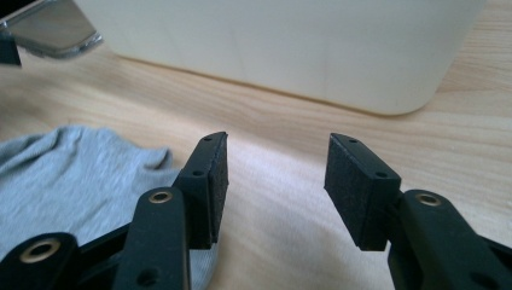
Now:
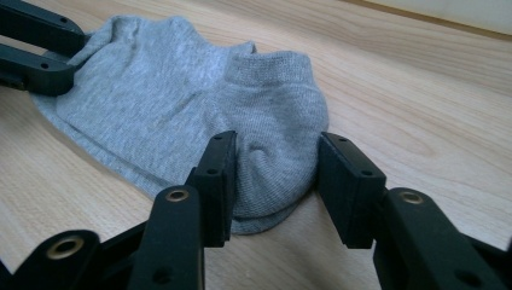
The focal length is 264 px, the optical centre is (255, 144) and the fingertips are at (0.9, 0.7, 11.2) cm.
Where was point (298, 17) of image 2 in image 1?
[209, 107]
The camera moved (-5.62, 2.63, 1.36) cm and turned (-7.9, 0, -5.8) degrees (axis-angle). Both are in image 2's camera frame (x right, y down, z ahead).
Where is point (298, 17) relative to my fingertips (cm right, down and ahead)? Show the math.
Match in image 1: (209, 107)
Lens distortion: small
Without the rotation = (209, 107) rotated by (7.9, 0, 5.8) degrees = (214, 64)
Parallax in x = 214 - 298 = -84 px
Pixels from centre = 214 - 255 = -41 px
Depth = (focal length × move right - pixels from centre × move ahead) / parallax = (264 × (-5.62) - (-41) × 1.36) / (-84) = (-1483.68 - (-55.76)) / (-84) = -1427.92 / (-84) = 17.0 cm
Right of the camera = (x - centre x) × depth / focal length = (298 - 255) × 17.0 / 264 = 2.8 cm
Down from the camera = (y - centre y) × depth / focal length = (17 - 144) × 17.0 / 264 = -8.2 cm
Offset = (right, down, depth) - fingertips = (2.8, -8.2, 17.0) - (0.9, 0.7, 11.2) = (1.9, -8.9, 5.8) cm
Between the fingers? no
